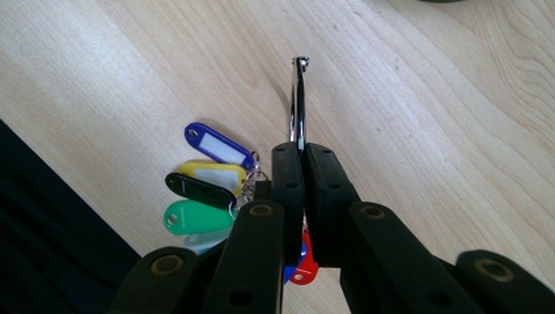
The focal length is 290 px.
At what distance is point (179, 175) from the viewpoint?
0.183 metres

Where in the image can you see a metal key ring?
[299, 104]

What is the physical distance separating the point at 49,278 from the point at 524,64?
386mm

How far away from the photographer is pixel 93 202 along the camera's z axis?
187 mm

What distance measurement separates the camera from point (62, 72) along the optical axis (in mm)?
171

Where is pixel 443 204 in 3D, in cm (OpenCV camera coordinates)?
(12.1, 3.5, 20.7)

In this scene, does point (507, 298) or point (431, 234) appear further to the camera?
point (431, 234)

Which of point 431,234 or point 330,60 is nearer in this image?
point 330,60

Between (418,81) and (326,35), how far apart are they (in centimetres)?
6.8

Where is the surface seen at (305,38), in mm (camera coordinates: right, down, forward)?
(18, -74, 177)

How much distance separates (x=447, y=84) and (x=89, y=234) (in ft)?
0.924

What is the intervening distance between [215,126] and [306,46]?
3.02 inches

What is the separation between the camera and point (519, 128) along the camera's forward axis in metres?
0.199

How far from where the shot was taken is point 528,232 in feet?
0.711

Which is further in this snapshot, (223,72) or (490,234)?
(490,234)

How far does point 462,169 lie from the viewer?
202 mm

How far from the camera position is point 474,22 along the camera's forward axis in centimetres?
18.3

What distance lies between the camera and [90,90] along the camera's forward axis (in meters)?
0.174
